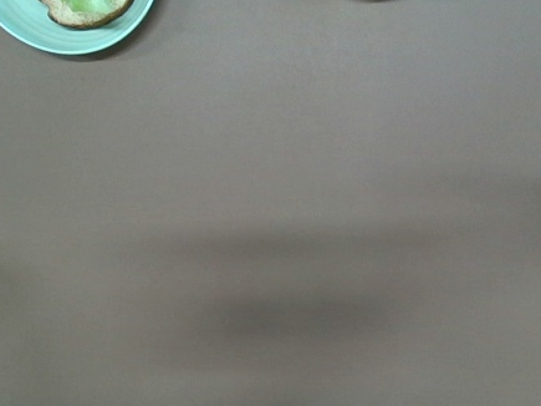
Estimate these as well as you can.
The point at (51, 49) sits 520 millimetres from the camera.
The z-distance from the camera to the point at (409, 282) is 557 millimetres.
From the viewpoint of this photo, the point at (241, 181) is 550 millimetres away.
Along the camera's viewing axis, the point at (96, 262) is 579 millimetres out.
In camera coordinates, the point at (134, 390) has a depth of 606 millimetres.
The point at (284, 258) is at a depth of 562 millimetres.
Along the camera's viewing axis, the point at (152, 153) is 551 millimetres out.
